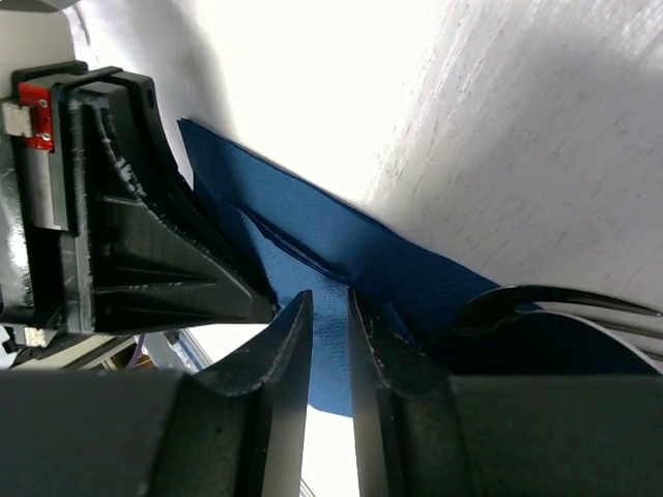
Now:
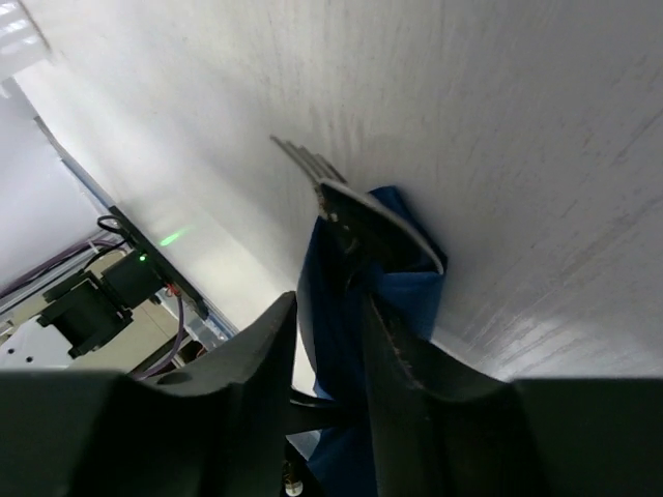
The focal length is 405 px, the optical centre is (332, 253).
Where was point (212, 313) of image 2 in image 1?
[184, 340]
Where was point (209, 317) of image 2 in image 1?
[178, 343]
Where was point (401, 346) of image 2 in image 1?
on the gripper
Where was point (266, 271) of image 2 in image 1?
hidden
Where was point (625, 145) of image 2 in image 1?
out of view
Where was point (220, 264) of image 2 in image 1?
hidden
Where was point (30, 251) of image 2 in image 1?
out of view
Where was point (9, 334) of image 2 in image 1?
out of view
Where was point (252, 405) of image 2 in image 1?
on the gripper
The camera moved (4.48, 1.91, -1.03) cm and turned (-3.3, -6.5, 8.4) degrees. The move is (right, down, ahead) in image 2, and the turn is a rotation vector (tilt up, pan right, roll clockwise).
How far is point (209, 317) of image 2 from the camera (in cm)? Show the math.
In image 1: (178, 343)
Lens distortion: small
With the camera's turn undone = (178, 343) rotated by (3.3, 6.5, -8.4) degrees = (242, 333)
Parallax in x = 242 − 209 = 33 px
Pixels from centre = 242 − 332 = -90 px
Depth = (focal length × move right − pixels from centre × move ahead) ÷ parallax = (405 × 4.48 − (-90) × (-1.03)) ÷ 33 = (1814.4 − 92.7) ÷ 33 = 1721.7 ÷ 33 = 52.2 cm
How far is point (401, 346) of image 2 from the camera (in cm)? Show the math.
In image 1: it moves with the camera, so can't triangulate
Depth ≈ 9.3 cm
